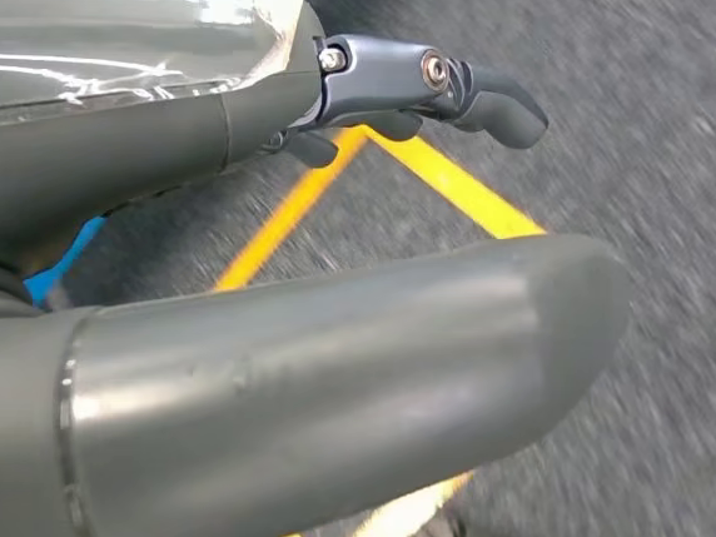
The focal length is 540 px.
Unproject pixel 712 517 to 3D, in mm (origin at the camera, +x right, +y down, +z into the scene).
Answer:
(159, 112, 227)

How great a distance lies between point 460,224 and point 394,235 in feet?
0.139

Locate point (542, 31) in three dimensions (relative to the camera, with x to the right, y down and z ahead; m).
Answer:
(0.116, -0.149, 0.327)

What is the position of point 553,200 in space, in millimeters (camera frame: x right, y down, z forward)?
(111, -38, 296)

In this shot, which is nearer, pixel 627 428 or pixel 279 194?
pixel 627 428

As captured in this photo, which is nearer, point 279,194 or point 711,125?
point 711,125

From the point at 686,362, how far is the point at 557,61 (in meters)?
0.189

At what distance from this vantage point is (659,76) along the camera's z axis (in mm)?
287

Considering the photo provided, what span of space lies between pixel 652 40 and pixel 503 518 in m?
0.277

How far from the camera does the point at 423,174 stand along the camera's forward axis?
0.338 meters

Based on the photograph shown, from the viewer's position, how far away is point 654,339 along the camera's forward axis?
0.256 m

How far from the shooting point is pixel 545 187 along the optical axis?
0.987ft

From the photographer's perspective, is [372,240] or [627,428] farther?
[372,240]

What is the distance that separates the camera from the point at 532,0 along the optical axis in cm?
33.6

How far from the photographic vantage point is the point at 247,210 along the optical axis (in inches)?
15.67

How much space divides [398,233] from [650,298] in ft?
0.490

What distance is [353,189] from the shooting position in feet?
1.182

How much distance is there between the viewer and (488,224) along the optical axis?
1.022ft

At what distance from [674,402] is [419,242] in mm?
162

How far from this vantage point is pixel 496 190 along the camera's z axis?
31.4 centimetres

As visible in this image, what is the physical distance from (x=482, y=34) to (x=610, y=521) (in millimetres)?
295
